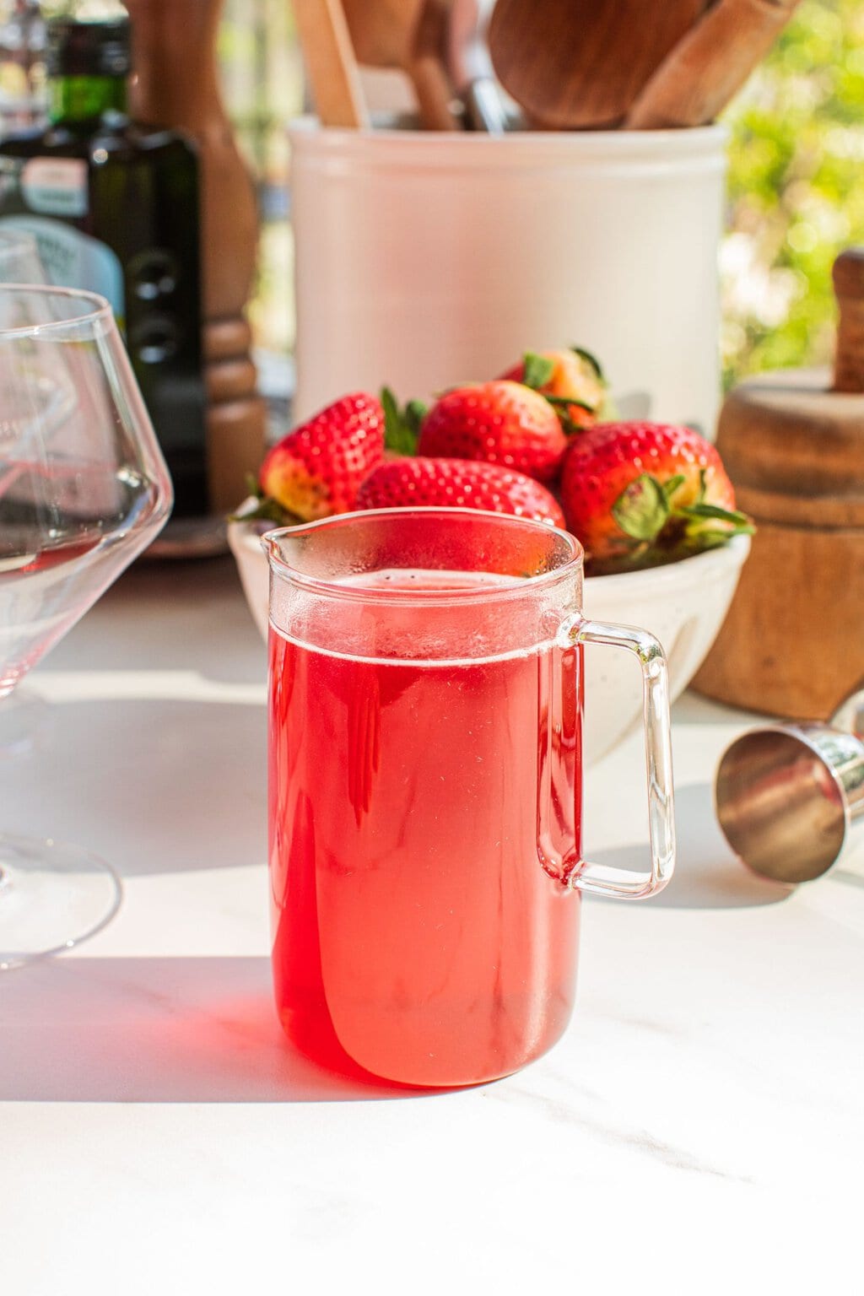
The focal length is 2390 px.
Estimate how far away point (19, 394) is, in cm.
63.0
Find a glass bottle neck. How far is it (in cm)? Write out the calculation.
Pixel: (84, 97)
Endpoints: (48, 101), (125, 92)
Size in the image = √((125 − 48)² + (101 − 92)²) = 78 px
Real size ≈ 2.9 cm
Distance = focal length × real size / size in the image = 2390 × 2.9 / 78 = 88.9 cm
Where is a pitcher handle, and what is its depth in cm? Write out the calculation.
Pixel: (653, 766)
Endpoints: (635, 629), (640, 899)
Size in the image = √((640 − 635)² + (899 − 629)²) = 270 px
Real size ≈ 6.6 cm
Distance = focal length × real size / size in the image = 2390 × 6.6 / 270 = 58.4 cm
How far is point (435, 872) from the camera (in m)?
0.564
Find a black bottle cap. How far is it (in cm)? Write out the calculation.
Pixel: (89, 48)
Endpoints: (47, 48), (130, 47)
Size in the image = √((130 − 47)² + (48 − 47)²) = 83 px
Real size ≈ 3.0 cm
Distance = focal length × real size / size in the image = 2390 × 3.0 / 83 = 86.4 cm
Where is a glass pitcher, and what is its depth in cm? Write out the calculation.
Pixel: (437, 788)
Endpoints: (433, 1083), (437, 508)
Size in the image = √((437 − 433)² + (1083 − 508)²) = 575 px
Real size ≈ 13.8 cm
Distance = focal length × real size / size in the image = 2390 × 13.8 / 575 = 57.4 cm
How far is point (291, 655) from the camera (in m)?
0.573
